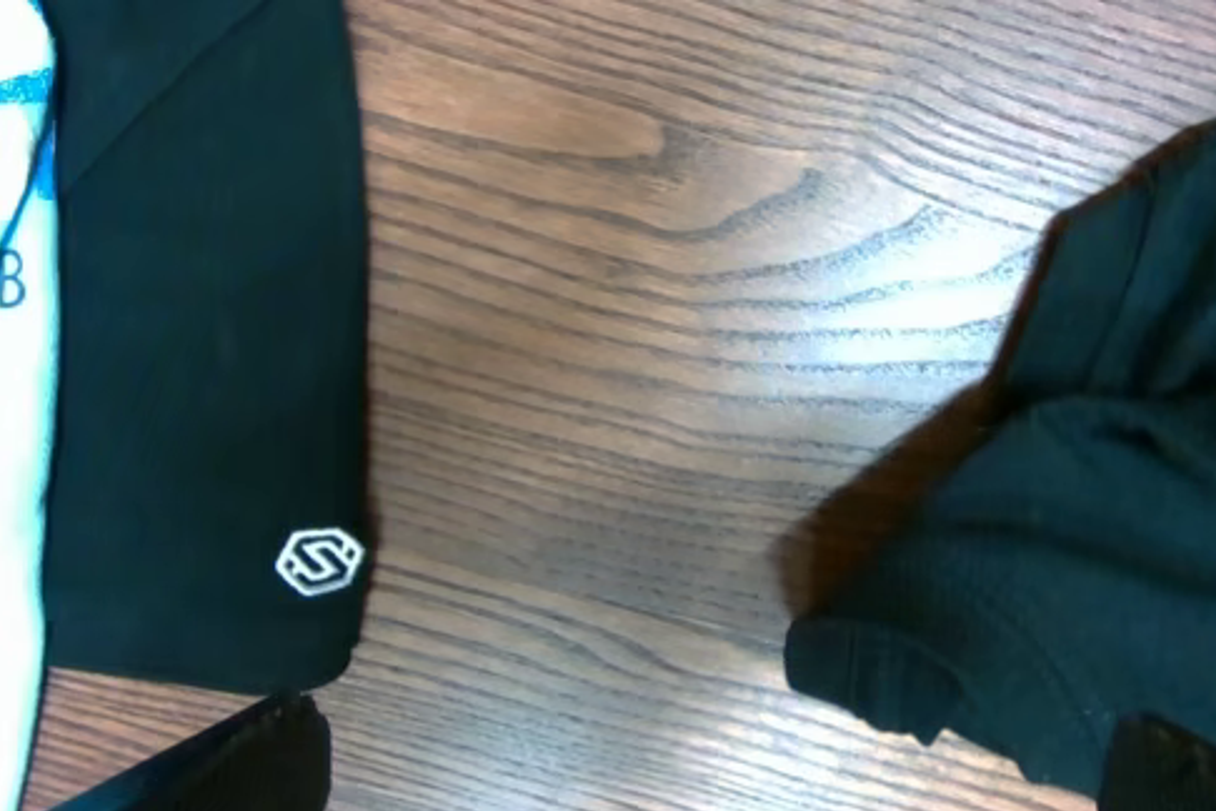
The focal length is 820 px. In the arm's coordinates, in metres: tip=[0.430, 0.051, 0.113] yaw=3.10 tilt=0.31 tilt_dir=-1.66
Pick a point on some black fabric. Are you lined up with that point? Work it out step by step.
Black fabric: at (208, 461)
Going straight down, the gripper lands at: (711, 515)
Gap right in the picture ≈ -0.126 m
Gap up in the picture ≈ 0.014 m
Picture right, in the arm's axes = (cos(yaw), sin(yaw)) = (cos(3.10), sin(3.10)) = (-0.999, 0.042)
Picture up, in the arm's axes = (-sin(yaw), cos(yaw)) = (-0.042, -0.999)
Move = gap right × picture right + gap up × picture up = -0.126 × (-0.999, 0.042) + 0.014 × (-0.042, -0.999) = (0.125, -0.019) m
New position = tip + move = (0.430, 0.051) + (0.125, -0.019) = (0.555, 0.032) m
Distance to move = √(0.125² + (-0.019)²) = 0.126 m
Lined up (within 0.02 m)? 0.126 ≥ 0.02, so no
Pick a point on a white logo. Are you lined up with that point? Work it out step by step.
White logo: at (321, 559)
Going straight down, the gripper lands at: (711, 515)
Gap right in the picture ≈ -0.097 m
Gap up in the picture ≈ -0.009 m
Picture right, in the arm's axes = (cos(yaw), sin(yaw)) = (cos(3.10), sin(3.10)) = (-0.999, 0.042)
Picture up, in the arm's axes = (-sin(yaw), cos(yaw)) = (-0.042, -0.999)
Move = gap right × picture right + gap up × picture up = -0.097 × (-0.999, 0.042) + (-0.009) × (-0.042, -0.999) = (0.097, 0.005) m
New position = tip + move = (0.430, 0.051) + (0.097, 0.005) = (0.527, 0.056) m
Distance to move = √(0.097² + 0.005²) = 0.097 m
Lined up (within 0.02 m)? 0.097 ≥ 0.02, so no
